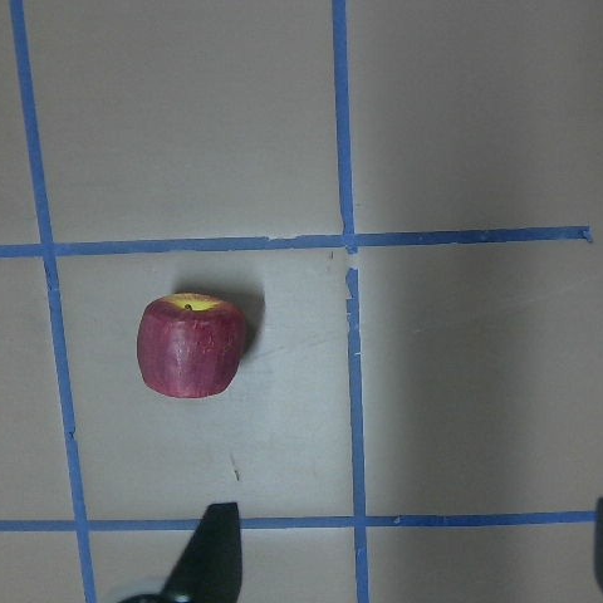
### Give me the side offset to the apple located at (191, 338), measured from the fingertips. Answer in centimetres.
13.6 centimetres to the left

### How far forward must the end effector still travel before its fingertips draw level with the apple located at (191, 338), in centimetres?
about 24.1 centimetres

